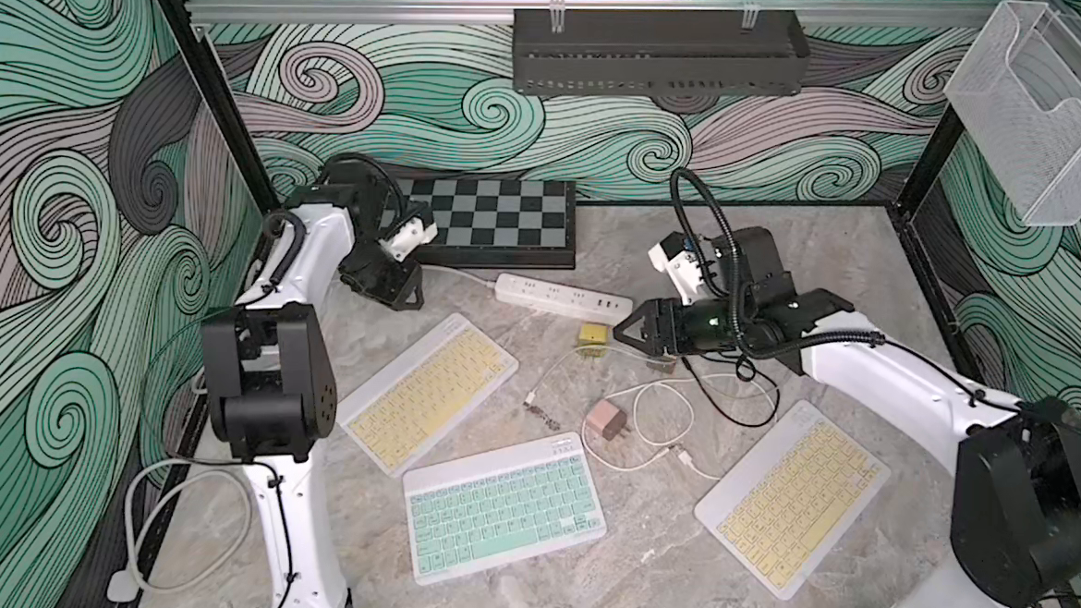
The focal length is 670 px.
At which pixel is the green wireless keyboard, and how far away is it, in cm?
(471, 510), 87.7 cm
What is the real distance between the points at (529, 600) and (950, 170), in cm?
96.9
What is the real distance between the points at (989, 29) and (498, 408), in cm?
85.5
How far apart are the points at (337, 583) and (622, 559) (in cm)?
34.8
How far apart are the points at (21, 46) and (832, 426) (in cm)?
108.8
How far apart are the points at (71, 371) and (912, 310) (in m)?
1.18
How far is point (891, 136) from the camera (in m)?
1.17
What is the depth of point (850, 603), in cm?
81.2
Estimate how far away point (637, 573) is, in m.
0.83
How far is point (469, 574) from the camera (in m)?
0.83
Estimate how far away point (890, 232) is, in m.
1.22
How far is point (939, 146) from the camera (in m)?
1.15
